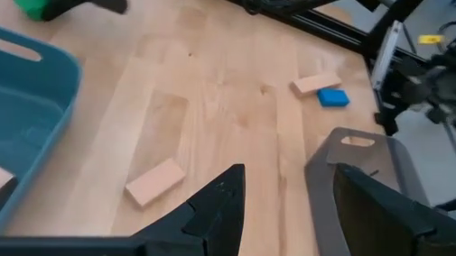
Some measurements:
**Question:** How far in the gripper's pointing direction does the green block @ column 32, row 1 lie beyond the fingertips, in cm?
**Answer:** The green block @ column 32, row 1: 31.2 centimetres.

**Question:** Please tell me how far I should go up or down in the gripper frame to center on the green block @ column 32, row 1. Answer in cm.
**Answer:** The gripper should go 8.6 centimetres up.

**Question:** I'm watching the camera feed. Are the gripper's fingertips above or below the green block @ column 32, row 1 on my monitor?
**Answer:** The gripper's fingertips appear below the green block @ column 32, row 1 in the photo.

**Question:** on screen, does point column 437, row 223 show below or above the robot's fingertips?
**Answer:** In the picture, point column 437, row 223 is below the robot's fingertips.

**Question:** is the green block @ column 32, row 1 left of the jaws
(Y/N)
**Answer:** Y

